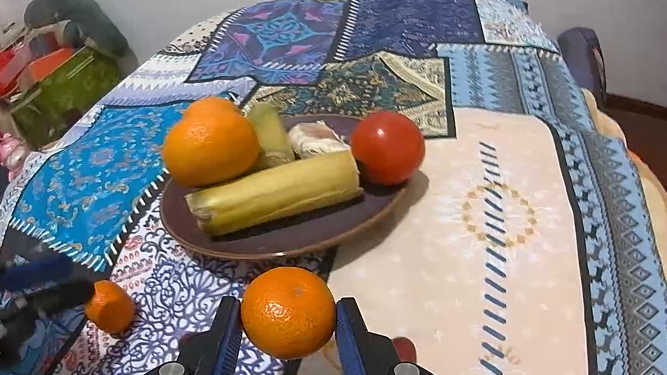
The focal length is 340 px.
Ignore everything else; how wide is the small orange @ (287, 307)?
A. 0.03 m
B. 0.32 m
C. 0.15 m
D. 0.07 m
A.
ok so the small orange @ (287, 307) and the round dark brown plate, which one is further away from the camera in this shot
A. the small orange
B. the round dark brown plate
B.
